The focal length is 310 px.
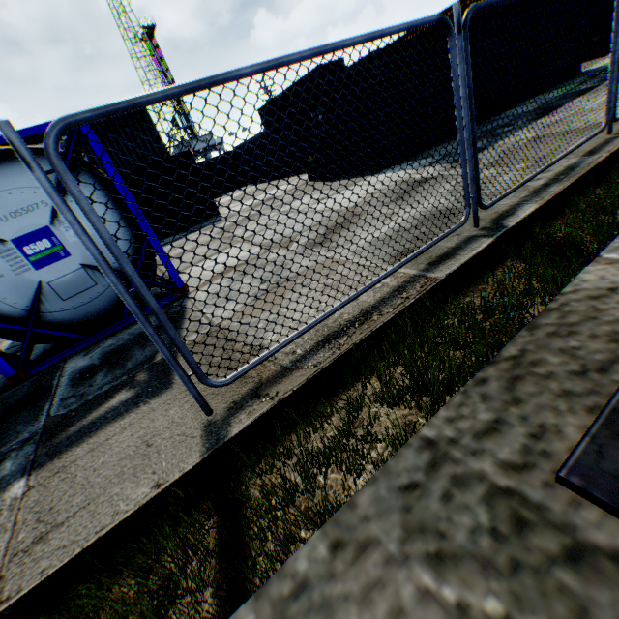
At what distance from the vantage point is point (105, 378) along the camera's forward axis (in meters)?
3.85

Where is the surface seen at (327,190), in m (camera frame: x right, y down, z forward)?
(0.59, -3.97, 10.29)

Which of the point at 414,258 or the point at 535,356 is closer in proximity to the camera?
the point at 535,356

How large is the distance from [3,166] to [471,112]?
19.9 feet

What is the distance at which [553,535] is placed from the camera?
86 cm

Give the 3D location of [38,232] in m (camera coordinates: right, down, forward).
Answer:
(-3.95, -1.12, 4.51)

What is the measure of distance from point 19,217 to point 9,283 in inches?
38.6

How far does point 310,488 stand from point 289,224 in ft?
21.8

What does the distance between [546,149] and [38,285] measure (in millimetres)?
8961

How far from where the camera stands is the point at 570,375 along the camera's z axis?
1.25 m

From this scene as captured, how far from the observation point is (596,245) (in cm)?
305

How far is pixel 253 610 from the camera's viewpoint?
95cm

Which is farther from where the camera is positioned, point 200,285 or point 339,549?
point 200,285

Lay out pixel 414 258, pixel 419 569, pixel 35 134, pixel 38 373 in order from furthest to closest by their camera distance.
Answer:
pixel 38 373, pixel 35 134, pixel 414 258, pixel 419 569

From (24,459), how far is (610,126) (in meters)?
9.24

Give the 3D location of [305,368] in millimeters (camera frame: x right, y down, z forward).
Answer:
(-38, 514, 2676)

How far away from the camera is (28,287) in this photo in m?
4.61

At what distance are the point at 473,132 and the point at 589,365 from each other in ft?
10.5

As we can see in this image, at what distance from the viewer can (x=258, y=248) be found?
6809mm

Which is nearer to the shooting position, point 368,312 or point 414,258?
point 368,312

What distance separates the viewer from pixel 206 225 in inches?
513

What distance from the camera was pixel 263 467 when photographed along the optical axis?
2.19 meters

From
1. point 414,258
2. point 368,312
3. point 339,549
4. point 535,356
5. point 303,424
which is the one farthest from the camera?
point 414,258
